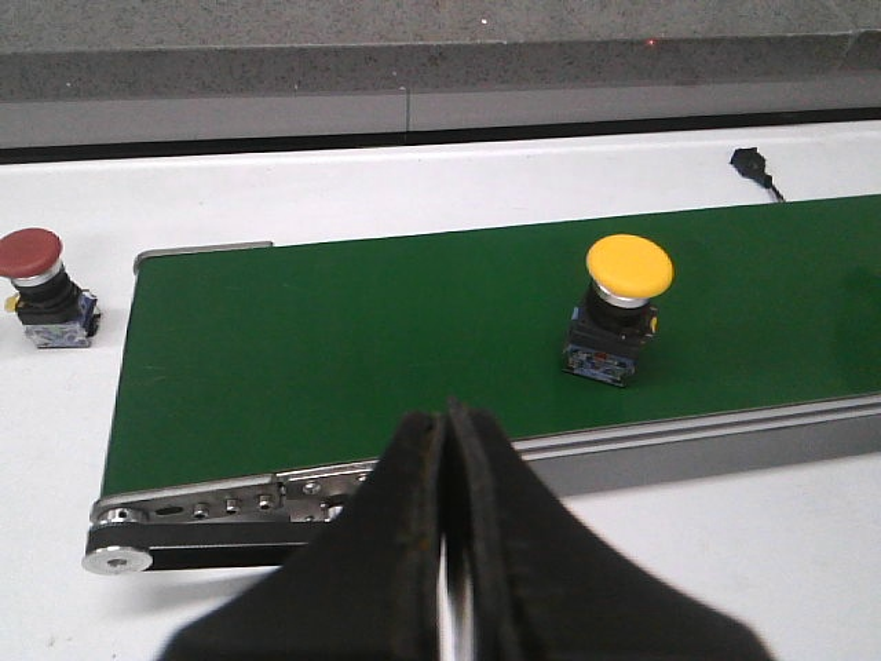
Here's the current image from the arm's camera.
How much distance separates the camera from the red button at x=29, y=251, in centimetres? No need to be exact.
39 cm.
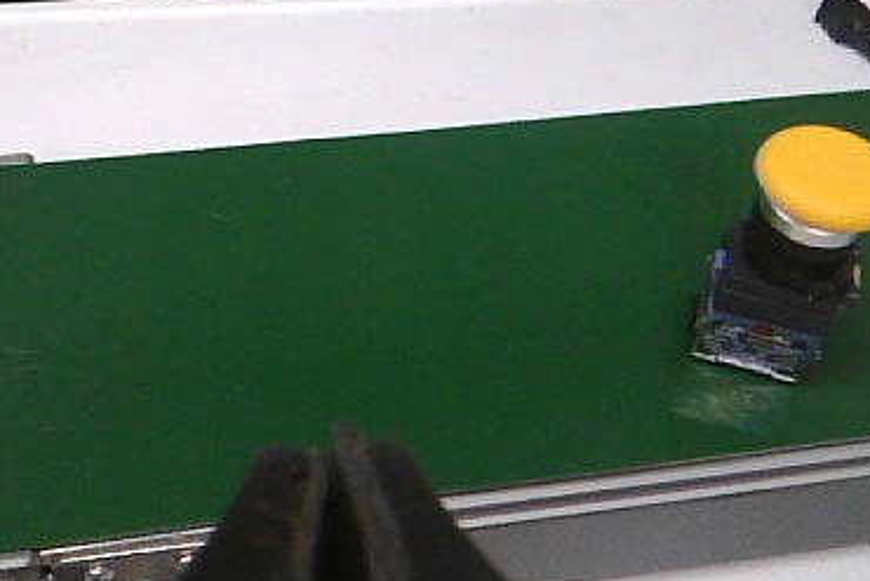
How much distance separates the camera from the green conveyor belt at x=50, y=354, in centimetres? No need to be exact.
35 cm.
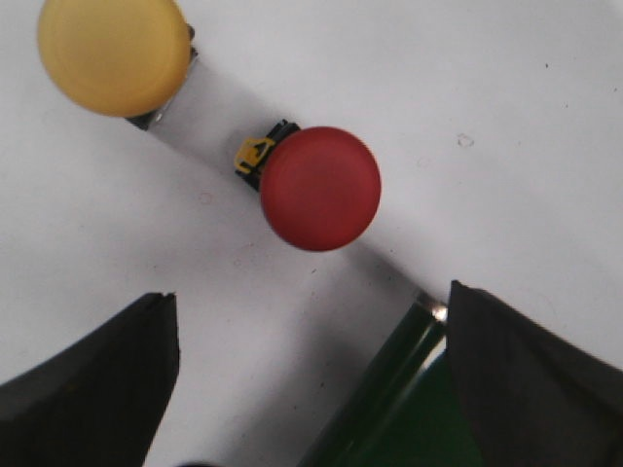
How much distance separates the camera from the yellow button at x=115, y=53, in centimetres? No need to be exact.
13 cm.
